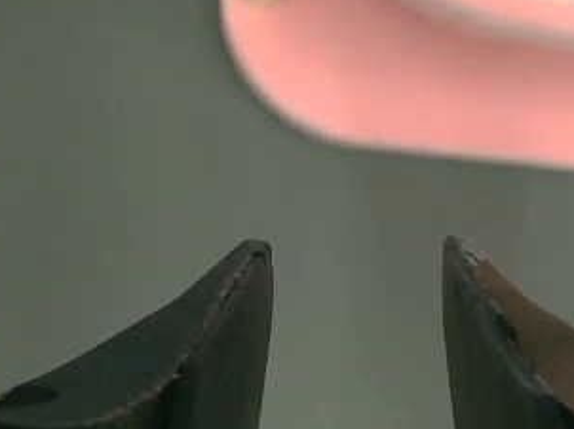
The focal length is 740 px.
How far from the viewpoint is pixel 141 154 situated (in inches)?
16.98

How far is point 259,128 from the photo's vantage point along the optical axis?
1.481 feet

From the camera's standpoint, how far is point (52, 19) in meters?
0.433

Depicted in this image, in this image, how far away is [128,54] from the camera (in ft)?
1.443

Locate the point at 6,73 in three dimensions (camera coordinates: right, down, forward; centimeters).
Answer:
(-15.5, -7.9, 42.1)

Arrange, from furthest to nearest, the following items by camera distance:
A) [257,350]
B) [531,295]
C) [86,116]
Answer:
1. [531,295]
2. [86,116]
3. [257,350]

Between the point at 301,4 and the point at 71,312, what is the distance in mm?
218

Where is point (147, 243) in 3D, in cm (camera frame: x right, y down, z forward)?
(-7.7, 1.6, 42.4)

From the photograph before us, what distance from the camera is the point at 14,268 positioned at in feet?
1.328

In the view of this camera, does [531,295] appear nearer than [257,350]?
No

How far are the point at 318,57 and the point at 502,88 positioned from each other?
0.125 meters

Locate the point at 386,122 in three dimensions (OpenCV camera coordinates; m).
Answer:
(0.061, -0.056, 0.444)

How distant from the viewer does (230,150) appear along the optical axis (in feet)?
1.459

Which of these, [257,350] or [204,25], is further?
[204,25]

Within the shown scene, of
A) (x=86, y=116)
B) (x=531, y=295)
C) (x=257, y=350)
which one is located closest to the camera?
(x=257, y=350)

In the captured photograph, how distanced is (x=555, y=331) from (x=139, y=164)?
1.171ft

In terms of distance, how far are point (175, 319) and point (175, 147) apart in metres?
0.342

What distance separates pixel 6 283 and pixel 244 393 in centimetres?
31.9

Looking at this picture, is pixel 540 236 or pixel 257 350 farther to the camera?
pixel 540 236

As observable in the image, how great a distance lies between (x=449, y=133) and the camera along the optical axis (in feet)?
1.488

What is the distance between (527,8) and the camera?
10.88 inches

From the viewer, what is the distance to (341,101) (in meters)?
0.439
